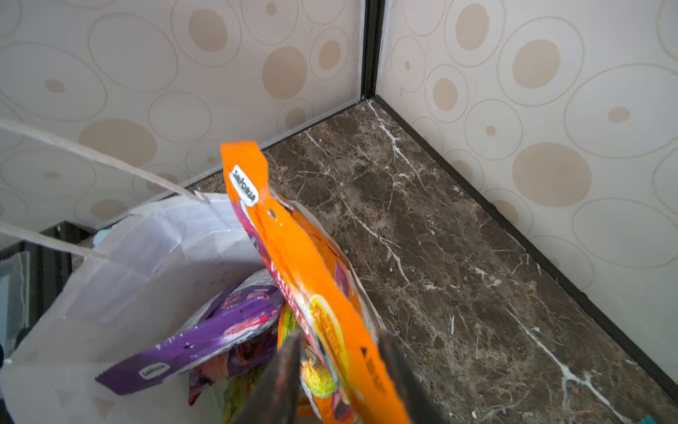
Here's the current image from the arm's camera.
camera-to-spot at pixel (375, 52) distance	56 cm
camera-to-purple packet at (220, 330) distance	16 cm
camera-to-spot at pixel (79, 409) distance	14 cm
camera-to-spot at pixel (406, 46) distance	49 cm
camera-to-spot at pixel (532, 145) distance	37 cm
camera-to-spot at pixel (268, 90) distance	51 cm
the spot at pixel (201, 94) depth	45 cm
